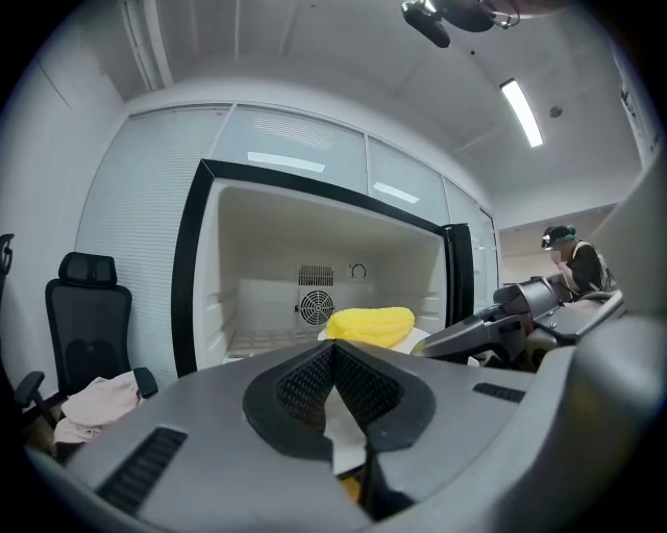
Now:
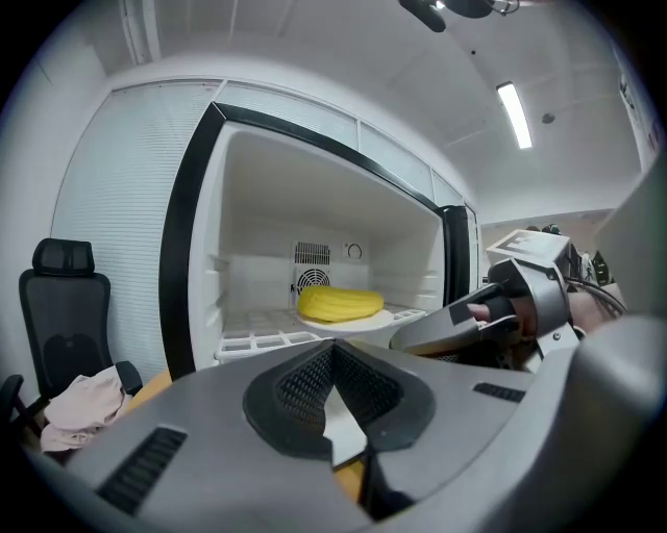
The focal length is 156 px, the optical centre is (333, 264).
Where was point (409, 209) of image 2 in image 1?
[404, 233]
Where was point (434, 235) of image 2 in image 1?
[435, 256]
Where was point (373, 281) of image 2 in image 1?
[377, 300]
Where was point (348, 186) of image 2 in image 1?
[337, 219]
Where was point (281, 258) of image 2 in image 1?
[285, 281]
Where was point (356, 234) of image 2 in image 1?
[360, 254]
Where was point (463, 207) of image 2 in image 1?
[467, 223]
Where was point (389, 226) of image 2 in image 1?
[389, 247]
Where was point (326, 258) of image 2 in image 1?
[330, 279]
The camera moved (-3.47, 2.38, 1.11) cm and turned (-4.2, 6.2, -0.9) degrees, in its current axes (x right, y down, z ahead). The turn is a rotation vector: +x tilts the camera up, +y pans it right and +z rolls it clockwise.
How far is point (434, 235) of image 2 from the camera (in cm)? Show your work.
Match in image 1: (435, 256)
Lens distortion: too large to triangulate
Estimated depth ~ 28.9 cm
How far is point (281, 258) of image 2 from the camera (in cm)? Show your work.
Match in image 1: (285, 281)
Lens distortion: small
Corrected for the turn = (285, 281) rotated by (4.2, -6.2, 0.9) degrees = (266, 269)
Shift in x = 266 - 281 = -15 px
Pixels from centre = 266 - 333 = -67 px
Depth = (focal length * move right - pixels from centre * move ahead) / shift = (156 * (-3.47) - (-67) * 1.11) / (-15) = (-541.32 - (-74.37)) / (-15) = -466.95 / (-15) = 31.1 cm
